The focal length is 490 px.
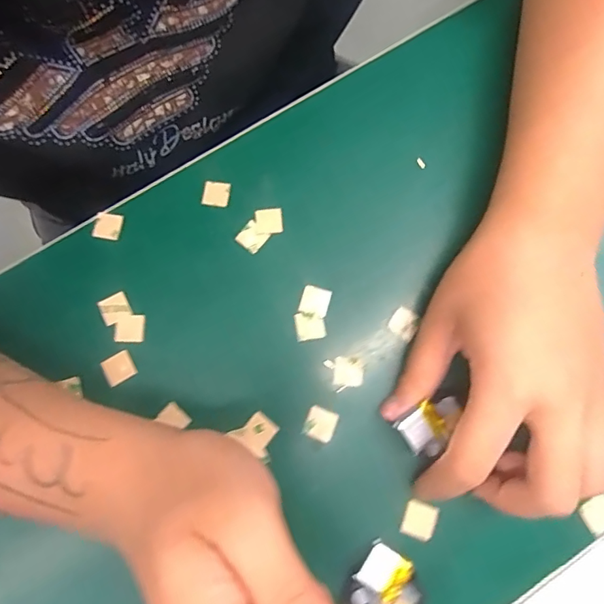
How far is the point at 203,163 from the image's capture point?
297mm

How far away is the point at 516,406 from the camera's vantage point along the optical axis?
0.695 ft

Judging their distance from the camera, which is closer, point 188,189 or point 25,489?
point 25,489

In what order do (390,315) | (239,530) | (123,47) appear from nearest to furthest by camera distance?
(239,530)
(123,47)
(390,315)

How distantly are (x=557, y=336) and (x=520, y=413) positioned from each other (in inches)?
1.58

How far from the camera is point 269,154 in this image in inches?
11.63

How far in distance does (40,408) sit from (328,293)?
0.504 feet

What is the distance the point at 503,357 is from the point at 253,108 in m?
0.21

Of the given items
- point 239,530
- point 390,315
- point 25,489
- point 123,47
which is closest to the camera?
point 239,530

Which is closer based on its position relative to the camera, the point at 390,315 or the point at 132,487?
the point at 132,487

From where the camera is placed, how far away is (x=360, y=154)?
0.30 meters

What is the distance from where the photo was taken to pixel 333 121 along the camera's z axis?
29.9 cm

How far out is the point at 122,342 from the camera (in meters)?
0.28

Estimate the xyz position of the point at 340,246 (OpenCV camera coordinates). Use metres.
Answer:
(0.023, -0.034, 0.289)

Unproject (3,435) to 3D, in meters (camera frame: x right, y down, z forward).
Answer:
(-0.124, 0.055, 0.207)

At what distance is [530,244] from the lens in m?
0.23

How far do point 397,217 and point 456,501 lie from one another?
159mm

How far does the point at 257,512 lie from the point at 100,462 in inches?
2.82

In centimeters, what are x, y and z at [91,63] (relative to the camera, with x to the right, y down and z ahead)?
(-10.6, -12.1, 23.7)

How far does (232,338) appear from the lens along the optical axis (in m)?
0.28

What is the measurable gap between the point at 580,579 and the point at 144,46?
350mm

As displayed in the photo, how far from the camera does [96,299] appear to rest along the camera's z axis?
11.25 inches

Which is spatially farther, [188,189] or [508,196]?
[188,189]
